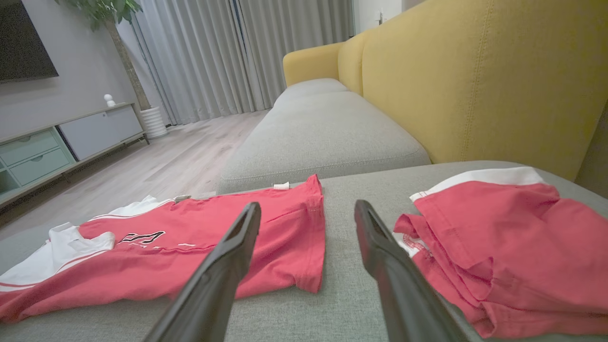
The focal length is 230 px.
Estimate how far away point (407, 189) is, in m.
0.334
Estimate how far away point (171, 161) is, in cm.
198.1
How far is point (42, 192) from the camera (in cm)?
188.8
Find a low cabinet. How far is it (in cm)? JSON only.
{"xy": [95, 135], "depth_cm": 207.3}
